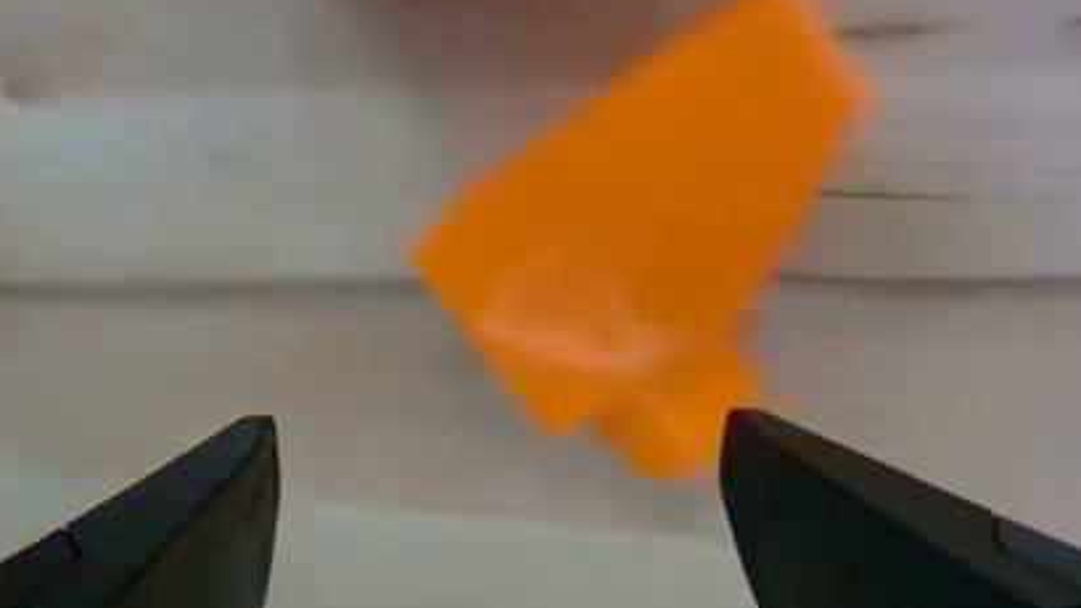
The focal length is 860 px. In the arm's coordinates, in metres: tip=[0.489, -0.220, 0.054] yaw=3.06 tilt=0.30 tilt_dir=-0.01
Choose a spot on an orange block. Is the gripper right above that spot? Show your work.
Orange block: at (596, 257)
Spot straight below the gripper: (553, 381)
Offset right in the image ~ 0.005 m
Offset up in the image ~ 0.021 m
Image right, in the arm's axes = (cos(yaw), sin(yaw)) = (cos(3.06), sin(3.06)) = (-0.997, 0.082)
Image up, in the arm's axes = (-sin(yaw), cos(yaw)) = (-0.082, -0.997)
Move = offset right * image right + offset up * image up = 0.005 * (-0.997, 0.082) + 0.021 * (-0.082, -0.997) = (-0.007, -0.021) m
New position = tip + move = (0.489, -0.220) + (-0.007, -0.021) = (0.482, -0.241) m
Distance to move = sqrt((-0.007)**2 + (-0.021)**2) = 0.022 m
Lined up (within 0.02 m)? 0.022 >= 0.02, so no
